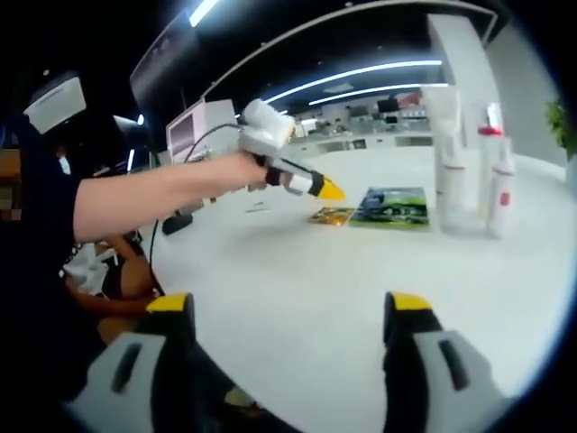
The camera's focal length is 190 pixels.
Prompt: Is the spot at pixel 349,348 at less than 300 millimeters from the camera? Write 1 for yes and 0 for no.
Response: 1

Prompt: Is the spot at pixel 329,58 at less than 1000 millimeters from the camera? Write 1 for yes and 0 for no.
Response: 0

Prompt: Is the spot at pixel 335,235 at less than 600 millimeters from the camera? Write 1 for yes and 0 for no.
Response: 1

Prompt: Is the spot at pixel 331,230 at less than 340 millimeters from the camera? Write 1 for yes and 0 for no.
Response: 1

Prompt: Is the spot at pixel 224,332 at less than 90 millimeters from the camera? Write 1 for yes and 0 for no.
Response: 0

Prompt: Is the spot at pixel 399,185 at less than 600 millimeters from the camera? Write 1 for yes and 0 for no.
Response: 1

